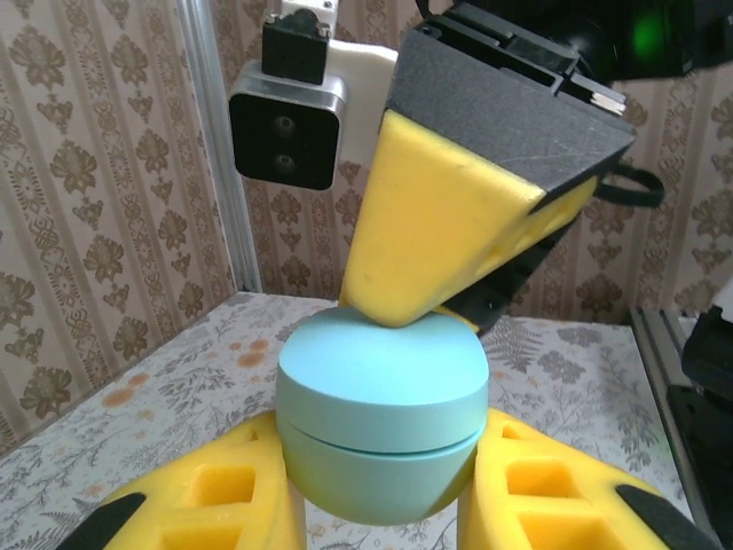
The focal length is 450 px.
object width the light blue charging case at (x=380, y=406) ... 4 cm
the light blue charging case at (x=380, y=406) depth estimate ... 7 cm
